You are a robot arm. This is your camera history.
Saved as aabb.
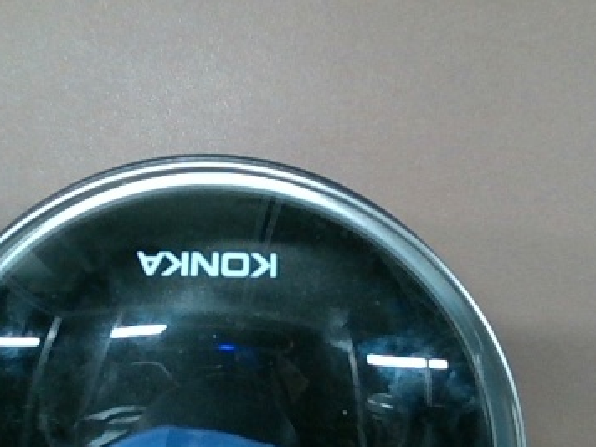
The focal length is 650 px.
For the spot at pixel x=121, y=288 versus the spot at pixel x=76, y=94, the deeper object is the spot at pixel x=76, y=94.
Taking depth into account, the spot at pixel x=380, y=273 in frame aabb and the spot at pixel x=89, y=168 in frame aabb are 13.2 cm apart.
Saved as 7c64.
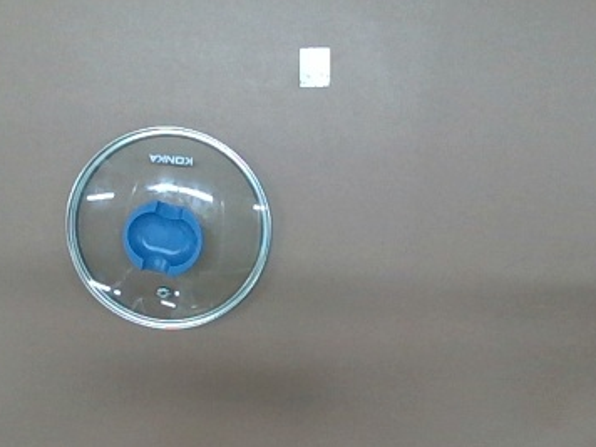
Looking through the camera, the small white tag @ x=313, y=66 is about 53.7 cm away.
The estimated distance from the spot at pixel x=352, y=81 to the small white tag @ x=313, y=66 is 3.4 cm.
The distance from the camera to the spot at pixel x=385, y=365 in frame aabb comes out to 17.5 cm.
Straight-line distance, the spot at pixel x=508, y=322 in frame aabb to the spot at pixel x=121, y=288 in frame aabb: 16.0 cm.
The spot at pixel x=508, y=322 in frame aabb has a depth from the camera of 25.9 cm.
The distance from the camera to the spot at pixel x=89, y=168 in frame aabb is 24.9 cm.
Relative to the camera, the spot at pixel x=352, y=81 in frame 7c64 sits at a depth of 54.2 cm.
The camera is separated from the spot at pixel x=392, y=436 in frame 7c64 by 59.0 cm.
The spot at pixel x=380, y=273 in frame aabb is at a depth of 17.4 cm.
